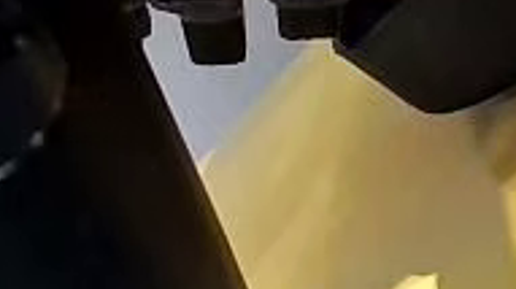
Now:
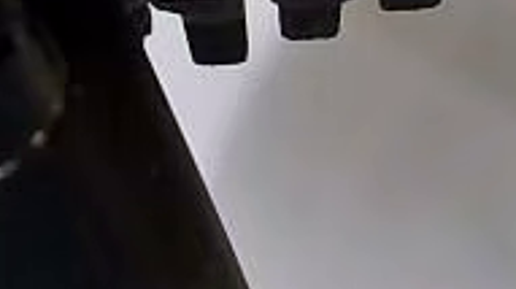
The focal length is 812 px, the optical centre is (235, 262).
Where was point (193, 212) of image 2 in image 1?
on the gripper
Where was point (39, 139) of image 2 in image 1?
on the gripper
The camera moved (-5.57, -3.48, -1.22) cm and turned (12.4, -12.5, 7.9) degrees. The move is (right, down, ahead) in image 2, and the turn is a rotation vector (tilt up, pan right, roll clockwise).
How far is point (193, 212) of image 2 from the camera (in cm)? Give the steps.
In image 1: it moves with the camera, so can't triangulate
Estimated depth ≈ 6.0 cm
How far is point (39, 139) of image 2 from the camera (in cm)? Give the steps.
In image 1: it moves with the camera, so can't triangulate
Estimated depth ≈ 5.0 cm
